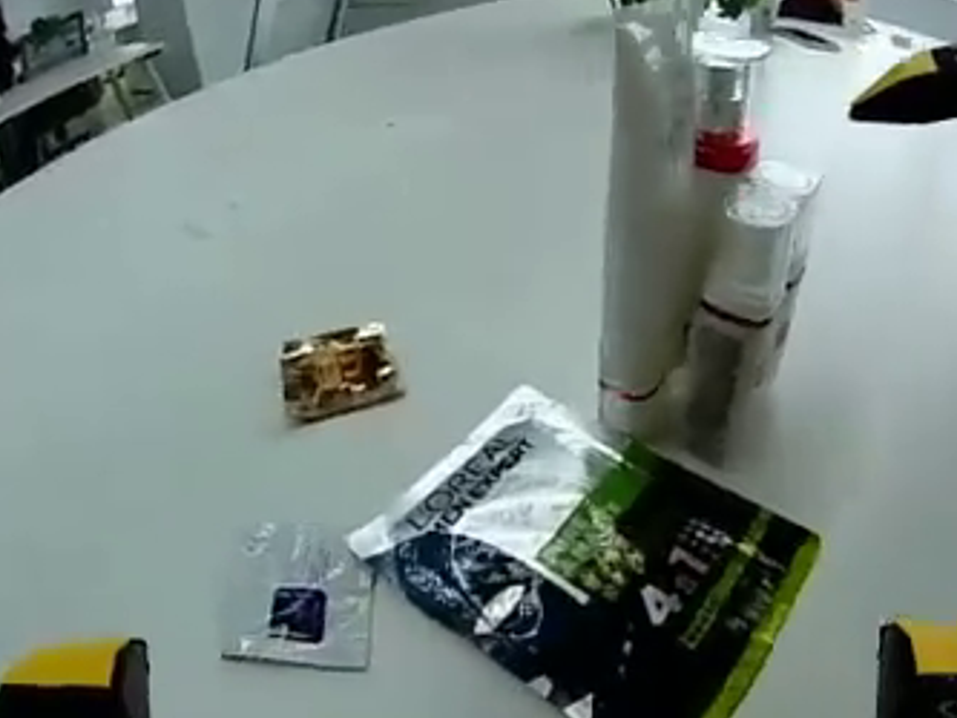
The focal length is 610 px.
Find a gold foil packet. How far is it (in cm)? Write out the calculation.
Position in the image: (334, 374)
Endpoints: (283, 385), (393, 360)
Span in pixels = sqrt((393 - 283)^2 + (385 - 360)^2) = 113 px
True span ≈ 6.2 cm
Distance = focal length * true span / span in pixels = 610 * 6.2 / 113 = 33.5 cm
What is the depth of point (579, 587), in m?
0.216
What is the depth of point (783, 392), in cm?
29.0
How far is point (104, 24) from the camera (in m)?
3.521
